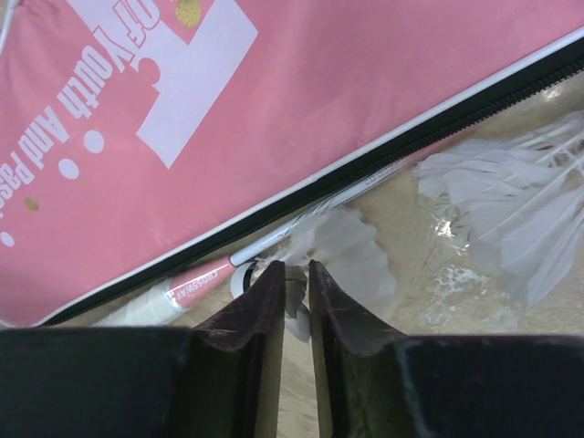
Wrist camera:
Looking at the spot at column 217, row 226 and the spot at column 415, row 147, what sits nearer the lens is the spot at column 415, row 147.
As for the spot at column 177, row 216 and the spot at column 290, row 157, the farther away is the spot at column 177, row 216.
The camera sees the spot at column 474, row 26 at a depth of 117 millimeters.
From where the picture was taken, the spot at column 249, row 20 is about 138 millimeters away.
The camera depth at the spot at column 31, row 81 is 181 millimeters.
Taking depth into account, the spot at column 474, row 26 and the spot at column 177, row 216 are 154 millimeters apart.
Going straight from the spot at column 415, row 147 to the spot at column 217, row 226 covers 102 millimeters.
